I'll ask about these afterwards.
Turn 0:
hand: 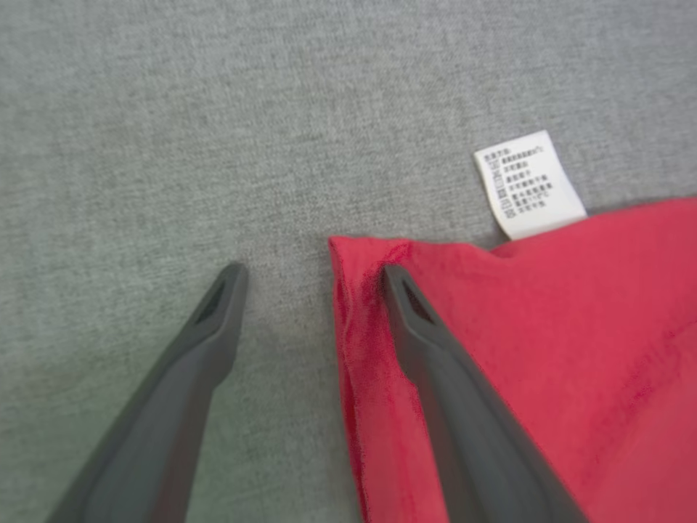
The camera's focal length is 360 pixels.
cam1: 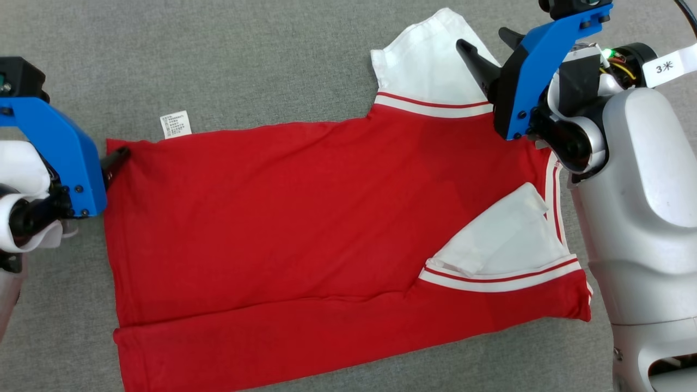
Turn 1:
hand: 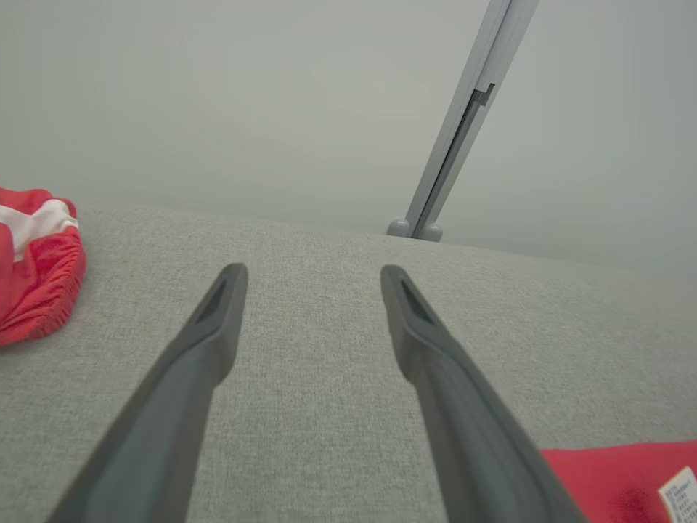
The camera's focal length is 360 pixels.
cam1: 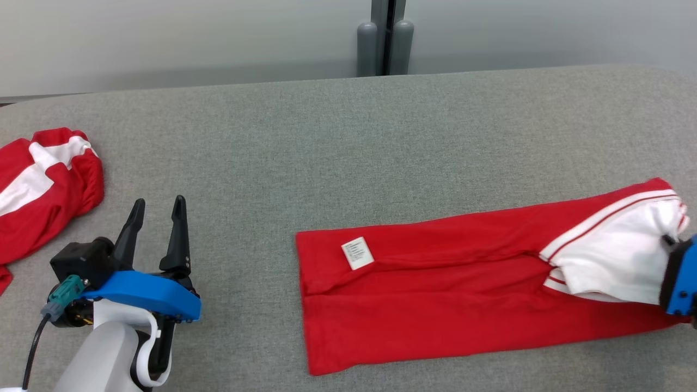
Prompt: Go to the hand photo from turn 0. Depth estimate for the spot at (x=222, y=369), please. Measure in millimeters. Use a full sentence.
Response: The spot at (x=222, y=369) lies at roughly 81 millimeters from the camera.

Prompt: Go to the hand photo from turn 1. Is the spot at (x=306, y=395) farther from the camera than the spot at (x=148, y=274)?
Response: no

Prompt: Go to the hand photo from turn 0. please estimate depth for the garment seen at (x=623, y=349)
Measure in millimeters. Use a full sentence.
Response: The distance from the camera to the garment seen at (x=623, y=349) is 114 millimeters.

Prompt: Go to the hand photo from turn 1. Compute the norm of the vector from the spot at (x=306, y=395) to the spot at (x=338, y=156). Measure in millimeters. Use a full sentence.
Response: A string stretched from the spot at (x=306, y=395) to the spot at (x=338, y=156) would measure 482 millimeters.

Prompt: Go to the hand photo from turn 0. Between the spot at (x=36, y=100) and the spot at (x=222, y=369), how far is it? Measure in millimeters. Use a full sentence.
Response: From the spot at (x=222, y=369) to the spot at (x=36, y=100) it is 89 millimeters.

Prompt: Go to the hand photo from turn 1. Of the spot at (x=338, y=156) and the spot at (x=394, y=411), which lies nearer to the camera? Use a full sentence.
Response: Comparing how far the spot at (x=338, y=156) and the spot at (x=394, y=411) are from the camera, the nearer is the spot at (x=394, y=411).

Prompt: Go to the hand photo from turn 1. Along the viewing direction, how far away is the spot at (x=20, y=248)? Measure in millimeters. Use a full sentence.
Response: Looking through the camera, the spot at (x=20, y=248) is about 207 millimeters away.

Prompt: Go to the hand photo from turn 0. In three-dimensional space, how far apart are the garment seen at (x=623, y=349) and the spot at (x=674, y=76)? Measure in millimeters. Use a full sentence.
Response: Going straight from the garment seen at (x=623, y=349) to the spot at (x=674, y=76) covers 92 millimeters.

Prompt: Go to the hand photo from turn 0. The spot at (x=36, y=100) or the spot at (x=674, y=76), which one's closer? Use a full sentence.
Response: Depth-wise, of the spot at (x=674, y=76) and the spot at (x=36, y=100), the nearer is the spot at (x=36, y=100).

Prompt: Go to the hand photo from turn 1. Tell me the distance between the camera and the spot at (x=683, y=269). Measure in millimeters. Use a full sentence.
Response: The depth of the spot at (x=683, y=269) is 845 millimeters.

